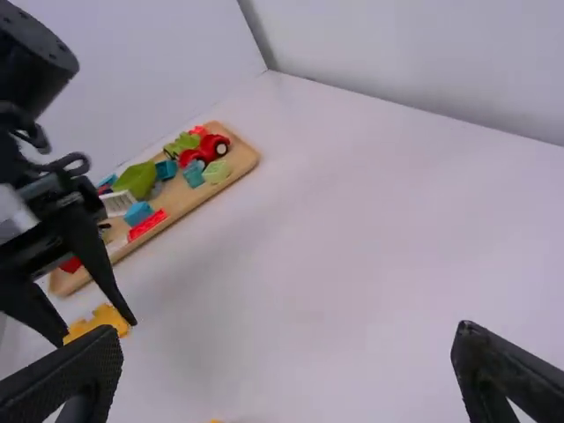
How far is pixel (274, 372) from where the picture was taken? 28.8 cm
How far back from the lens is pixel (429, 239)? 32.1 cm
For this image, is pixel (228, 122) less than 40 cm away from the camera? no
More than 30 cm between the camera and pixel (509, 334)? no
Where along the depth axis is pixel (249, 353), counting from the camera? 31.1 cm
